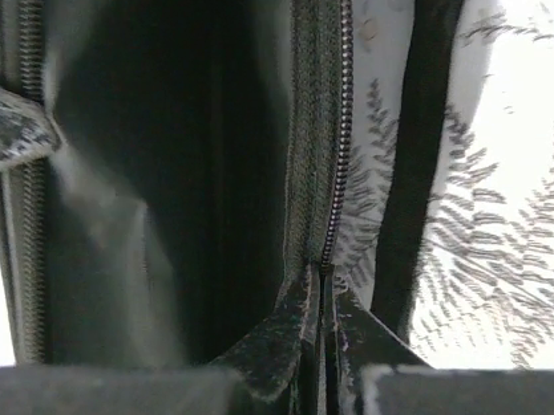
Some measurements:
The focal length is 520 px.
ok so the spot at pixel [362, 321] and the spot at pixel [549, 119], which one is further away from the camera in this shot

The spot at pixel [549, 119]

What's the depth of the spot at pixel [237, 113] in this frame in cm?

17.3 cm

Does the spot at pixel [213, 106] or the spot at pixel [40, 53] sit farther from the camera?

The spot at pixel [213, 106]

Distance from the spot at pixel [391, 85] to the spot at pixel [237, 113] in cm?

5.5 cm

